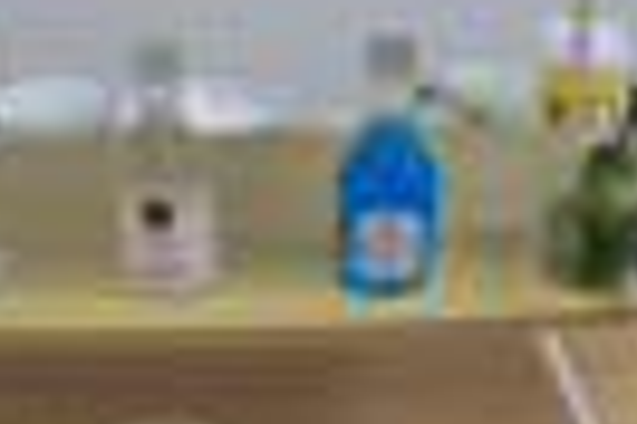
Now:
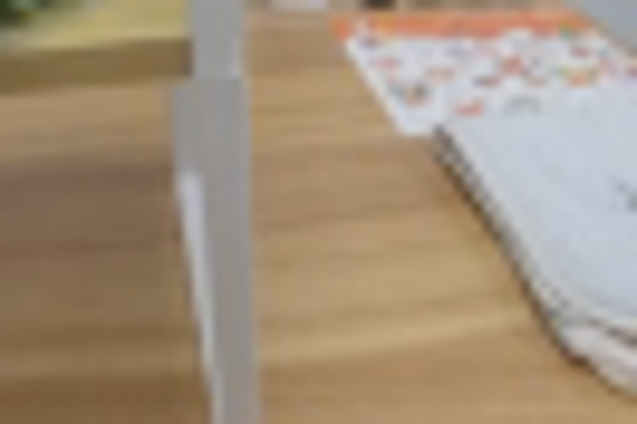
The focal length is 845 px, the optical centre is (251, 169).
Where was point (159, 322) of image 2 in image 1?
out of view
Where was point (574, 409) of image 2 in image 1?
out of view
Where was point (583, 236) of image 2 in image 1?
out of view
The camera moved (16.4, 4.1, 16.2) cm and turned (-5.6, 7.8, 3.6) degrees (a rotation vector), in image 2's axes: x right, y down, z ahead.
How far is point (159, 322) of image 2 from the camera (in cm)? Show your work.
Match in image 1: out of view, so can't triangulate
Estimated depth ≈ 34.1 cm
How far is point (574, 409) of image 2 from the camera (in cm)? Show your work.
Match in image 1: out of view, so can't triangulate
Estimated depth ≈ 28.9 cm
